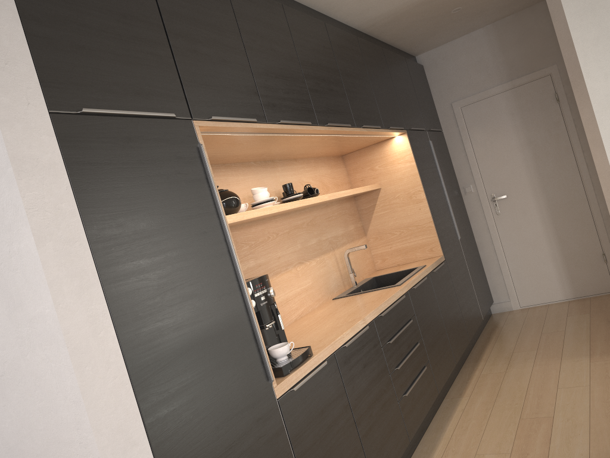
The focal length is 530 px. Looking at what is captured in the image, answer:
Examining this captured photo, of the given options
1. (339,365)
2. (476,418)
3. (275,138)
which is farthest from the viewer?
(476,418)

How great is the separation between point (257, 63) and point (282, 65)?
0.24 m

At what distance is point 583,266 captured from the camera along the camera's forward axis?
4.88m

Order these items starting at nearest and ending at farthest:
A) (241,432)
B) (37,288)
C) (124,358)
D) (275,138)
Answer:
(37,288), (124,358), (241,432), (275,138)

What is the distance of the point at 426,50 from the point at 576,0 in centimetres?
200

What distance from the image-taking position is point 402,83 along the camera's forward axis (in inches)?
177

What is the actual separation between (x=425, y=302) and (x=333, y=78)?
5.27ft

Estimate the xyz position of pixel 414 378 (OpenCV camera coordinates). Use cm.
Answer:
(65, 88, 312)

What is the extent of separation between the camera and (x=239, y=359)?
1.85 m

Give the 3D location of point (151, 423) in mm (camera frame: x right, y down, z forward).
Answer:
(-429, 542, 1473)

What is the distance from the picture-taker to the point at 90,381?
53.0 inches

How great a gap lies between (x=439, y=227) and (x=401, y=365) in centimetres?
166

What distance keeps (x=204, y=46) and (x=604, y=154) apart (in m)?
2.57

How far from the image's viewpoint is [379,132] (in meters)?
3.74

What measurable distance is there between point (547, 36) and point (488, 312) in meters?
2.61

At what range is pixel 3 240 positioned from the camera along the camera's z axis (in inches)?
54.1

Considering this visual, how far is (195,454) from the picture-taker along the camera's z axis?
1580 mm

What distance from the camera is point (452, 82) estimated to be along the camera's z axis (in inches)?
204

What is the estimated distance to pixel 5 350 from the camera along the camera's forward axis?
1.44 meters

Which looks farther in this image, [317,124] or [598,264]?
[598,264]

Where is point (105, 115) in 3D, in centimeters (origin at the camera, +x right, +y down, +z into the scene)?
(-61, -35, 162)

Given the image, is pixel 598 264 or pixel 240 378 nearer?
pixel 240 378

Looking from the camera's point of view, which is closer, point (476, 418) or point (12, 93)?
point (12, 93)
